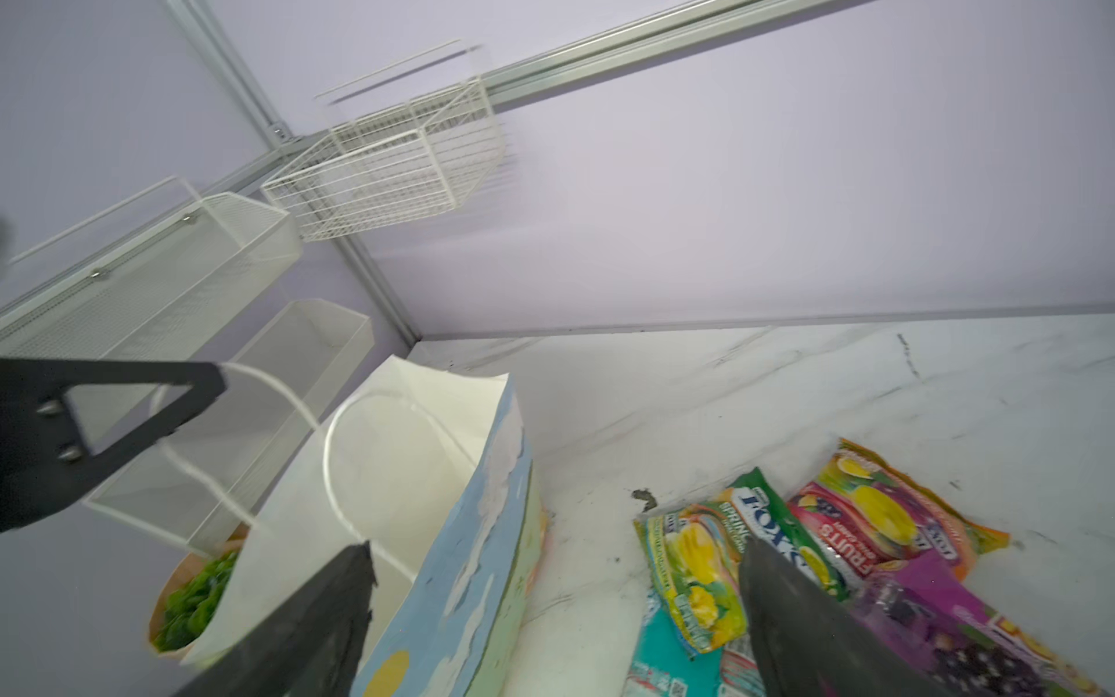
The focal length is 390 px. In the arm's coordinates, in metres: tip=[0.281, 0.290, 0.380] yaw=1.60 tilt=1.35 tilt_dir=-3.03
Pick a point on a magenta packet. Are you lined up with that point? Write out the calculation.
Magenta packet: at (941, 603)
Where the gripper would land if lowered vertically: below the picture
Offset right in the picture ≈ 0.189 m
Offset up in the picture ≈ 0.063 m
Picture right, in the arm's axes = (cos(yaw), sin(yaw)) = (cos(1.60), sin(1.60)) = (-0.029, 1.000)
Picture up, in the arm's axes = (-sin(yaw), cos(yaw)) = (-1.000, -0.029)
Move = offset right · picture right + offset up · picture up = 0.189 · (-0.029, 1.000) + 0.063 · (-1.000, -0.029) = (-0.068, 0.187) m
New position = tip + move = (0.281, 0.290) + (-0.068, 0.187) = (0.213, 0.477) m
Distance to move = √((-0.068)² + 0.187²) = 0.199 m
Lined up (within 0.02 m)? 0.199 ≥ 0.02, so no
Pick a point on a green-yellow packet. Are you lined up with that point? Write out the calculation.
Green-yellow packet: at (694, 561)
Where the gripper would land if lowered vertically: below the picture
Offset right in the picture ≈ 0.029 m
Offset up in the picture ≈ 0.119 m
Picture right, in the arm's axes = (cos(yaw), sin(yaw)) = (cos(1.60), sin(1.60)) = (-0.029, 1.000)
Picture up, in the arm's axes = (-sin(yaw), cos(yaw)) = (-1.000, -0.029)
Move = offset right · picture right + offset up · picture up = 0.029 · (-0.029, 1.000) + 0.119 · (-1.000, -0.029) = (-0.120, 0.026) m
New position = tip + move = (0.281, 0.290) + (-0.120, 0.026) = (0.161, 0.316) m
Distance to move = √((-0.120)² + 0.026²) = 0.123 m
Lined up (within 0.02 m)? 0.123 ≥ 0.02, so no
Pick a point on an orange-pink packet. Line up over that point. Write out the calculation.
Orange-pink packet: at (874, 518)
Where the gripper would land if lowered vertically: below the picture
Offset right in the picture ≈ 0.194 m
Offset up in the picture ≈ 0.138 m
Picture right, in the arm's axes = (cos(yaw), sin(yaw)) = (cos(1.60), sin(1.60)) = (-0.029, 1.000)
Picture up, in the arm's axes = (-sin(yaw), cos(yaw)) = (-1.000, -0.029)
Move = offset right · picture right + offset up · picture up = 0.194 · (-0.029, 1.000) + 0.138 · (-1.000, -0.029) = (-0.144, 0.190) m
New position = tip + move = (0.281, 0.290) + (-0.144, 0.190) = (0.137, 0.480) m
Distance to move = √((-0.144)² + 0.190²) = 0.238 m
Lined up before moving (within 0.02 m)? 0.238 ≥ 0.02, so no
